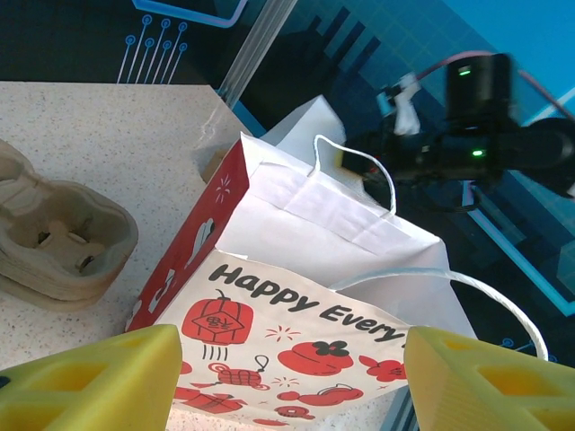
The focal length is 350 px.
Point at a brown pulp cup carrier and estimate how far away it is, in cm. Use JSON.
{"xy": [68, 240], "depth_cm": 34.9}
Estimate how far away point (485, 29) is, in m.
0.544
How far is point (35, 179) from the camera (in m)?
0.323
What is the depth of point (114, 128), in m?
0.550
